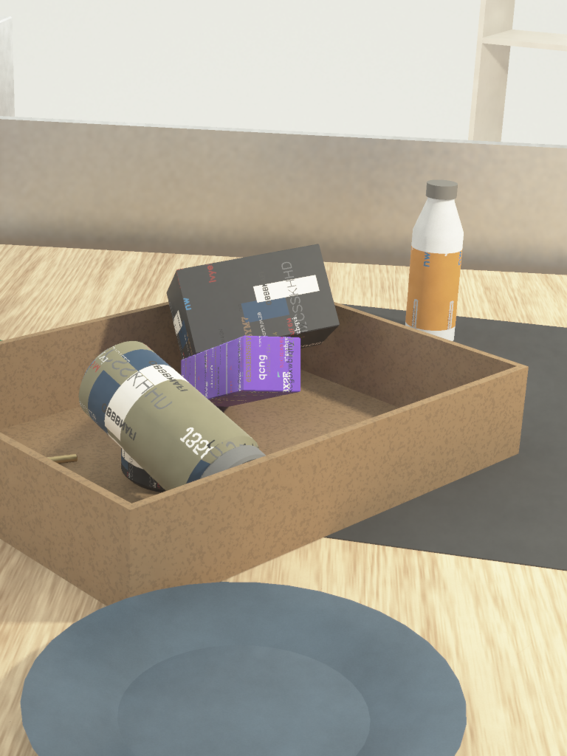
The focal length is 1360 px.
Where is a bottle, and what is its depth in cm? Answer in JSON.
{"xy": [435, 263], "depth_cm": 131.1}
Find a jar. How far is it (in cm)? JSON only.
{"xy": [161, 417], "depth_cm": 91.5}
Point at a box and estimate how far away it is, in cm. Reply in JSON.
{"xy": [246, 370], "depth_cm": 96.2}
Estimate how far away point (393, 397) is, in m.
1.17
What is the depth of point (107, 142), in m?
1.62
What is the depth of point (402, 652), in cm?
78.4
